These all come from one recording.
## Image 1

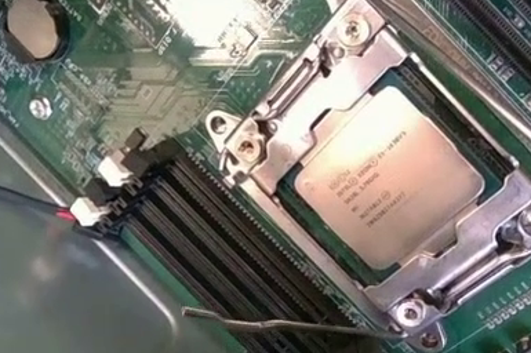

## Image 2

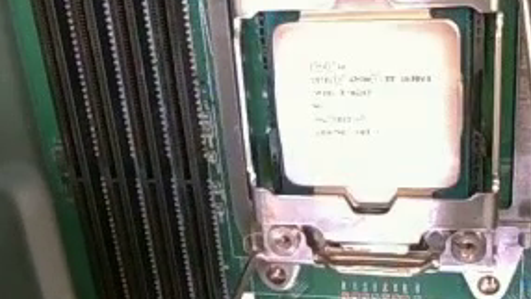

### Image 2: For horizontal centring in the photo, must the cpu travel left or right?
Left

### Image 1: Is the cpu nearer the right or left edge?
Right

